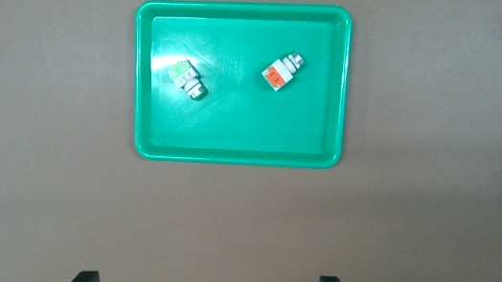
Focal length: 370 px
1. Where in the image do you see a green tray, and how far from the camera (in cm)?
(239,129), 62 cm
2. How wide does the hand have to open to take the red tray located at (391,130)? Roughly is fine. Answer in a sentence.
I can't answer that: there isn't a red tray in the photo.
